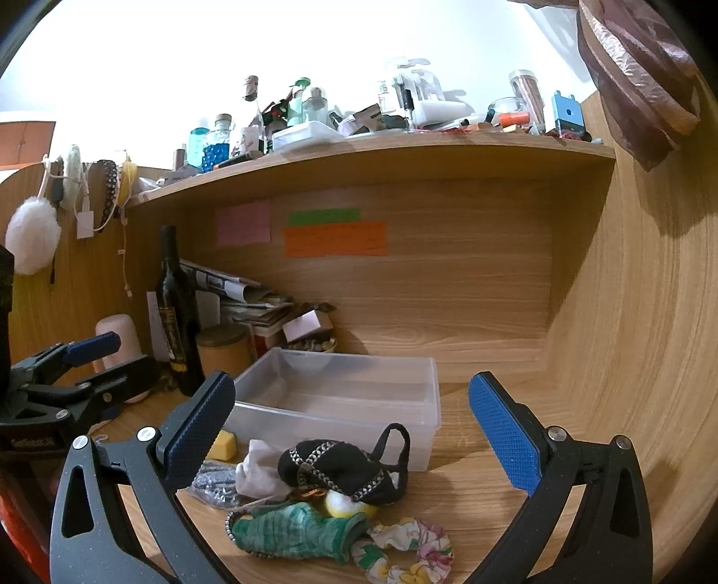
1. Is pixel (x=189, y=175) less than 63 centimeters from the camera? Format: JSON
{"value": true}
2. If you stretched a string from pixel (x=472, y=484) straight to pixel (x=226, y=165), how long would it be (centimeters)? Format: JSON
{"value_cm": 47.8}
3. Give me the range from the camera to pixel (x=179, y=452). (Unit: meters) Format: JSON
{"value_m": 0.061}
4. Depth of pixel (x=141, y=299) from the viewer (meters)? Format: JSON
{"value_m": 0.434}
